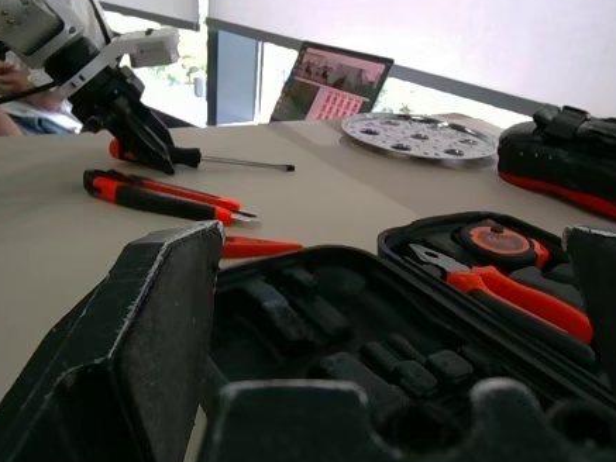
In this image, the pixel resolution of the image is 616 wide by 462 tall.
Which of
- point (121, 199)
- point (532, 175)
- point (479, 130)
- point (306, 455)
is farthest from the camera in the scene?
point (479, 130)

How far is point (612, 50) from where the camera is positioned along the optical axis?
0.834m

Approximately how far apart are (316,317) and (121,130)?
11.78 inches

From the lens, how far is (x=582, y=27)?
861 millimetres

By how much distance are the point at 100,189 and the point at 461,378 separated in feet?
1.064

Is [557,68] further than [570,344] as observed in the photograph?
Yes

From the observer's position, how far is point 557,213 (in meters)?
0.538

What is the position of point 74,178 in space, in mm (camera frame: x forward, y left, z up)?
(503, 203, 47)

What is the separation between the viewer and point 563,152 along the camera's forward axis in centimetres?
55.9

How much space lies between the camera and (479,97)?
100.8 centimetres

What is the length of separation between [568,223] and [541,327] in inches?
10.98

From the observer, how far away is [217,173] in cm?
54.4

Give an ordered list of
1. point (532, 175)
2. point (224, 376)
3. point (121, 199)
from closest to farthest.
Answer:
point (224, 376) < point (121, 199) < point (532, 175)

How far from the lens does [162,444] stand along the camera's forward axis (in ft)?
0.230

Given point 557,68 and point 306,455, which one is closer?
point 306,455

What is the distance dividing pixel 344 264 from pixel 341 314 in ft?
0.173

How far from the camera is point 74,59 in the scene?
1.605 feet

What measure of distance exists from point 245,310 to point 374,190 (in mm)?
274

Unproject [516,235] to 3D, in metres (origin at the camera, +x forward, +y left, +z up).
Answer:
(0.404, -0.155, -0.003)

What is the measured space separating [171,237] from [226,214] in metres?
0.355

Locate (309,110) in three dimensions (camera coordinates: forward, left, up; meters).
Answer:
(1.200, -0.005, 0.261)

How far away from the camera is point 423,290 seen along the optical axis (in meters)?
0.313

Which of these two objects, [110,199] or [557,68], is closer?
[110,199]
